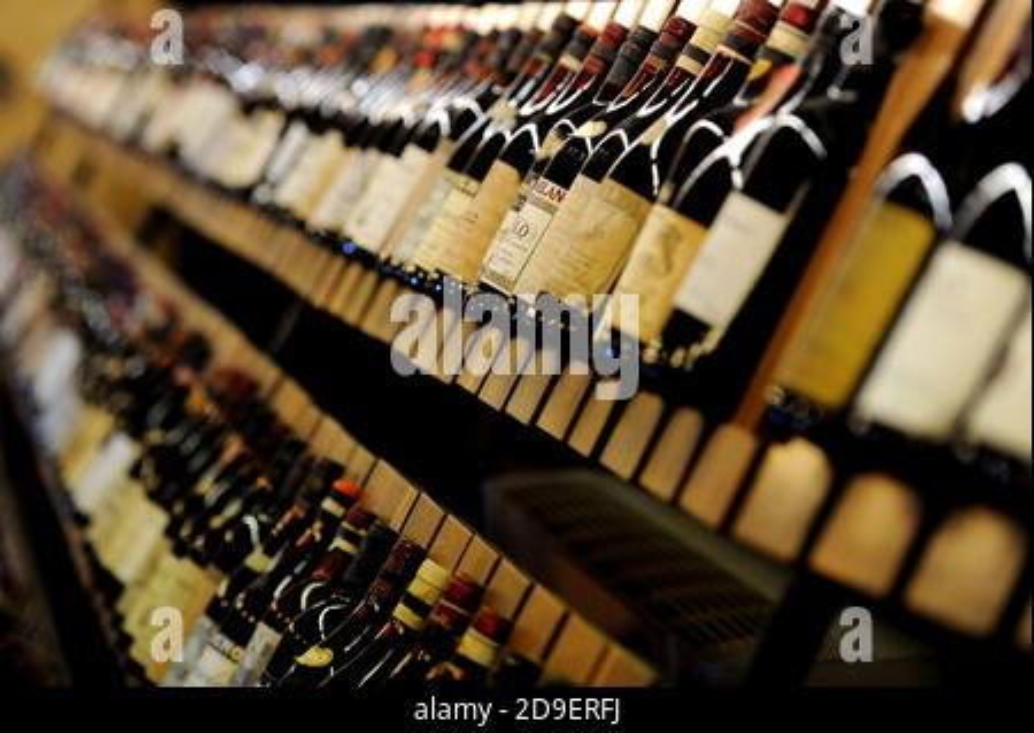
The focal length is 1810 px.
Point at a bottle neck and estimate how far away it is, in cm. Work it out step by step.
Position in the image: (626, 63)
Endpoints: (600, 102), (649, 28)
Size in the image = sqrt((649 - 600)^2 + (102 - 28)^2) = 89 px
Physical size ≈ 7.0 cm
Distance from the camera = focal length * physical size / size in the image = 1810 * 7.0 / 89 = 142.4 cm
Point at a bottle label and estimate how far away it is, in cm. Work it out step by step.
Position in the image: (855, 306)
Endpoints: (805, 396), (913, 212)
Size in the image = sqrt((913 - 805)^2 + (396 - 212)^2) = 213 px
Physical size ≈ 12.6 cm
Distance from the camera = focal length * physical size / size in the image = 1810 * 12.6 / 213 = 107.1 cm
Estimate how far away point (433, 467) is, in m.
2.05
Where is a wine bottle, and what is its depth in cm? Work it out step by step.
Position in the image: (265, 591)
Endpoints: (194, 685), (352, 485)
Size in the image = sqrt((352 - 194)^2 + (685 - 485)^2) = 255 px
Physical size ≈ 22.5 cm
Distance from the camera = focal length * physical size / size in the image = 1810 * 22.5 / 255 = 159.7 cm
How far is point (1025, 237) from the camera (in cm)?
108.3
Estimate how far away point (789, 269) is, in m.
1.17
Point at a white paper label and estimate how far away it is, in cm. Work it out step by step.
Position in the image: (731, 260)
Endpoints: (697, 318), (761, 205)
Size in the image = sqrt((761 - 697)^2 + (318 - 205)^2) = 130 px
Physical size ≈ 8.1 cm
Distance from the camera = focal length * physical size / size in the image = 1810 * 8.1 / 130 = 112.8 cm
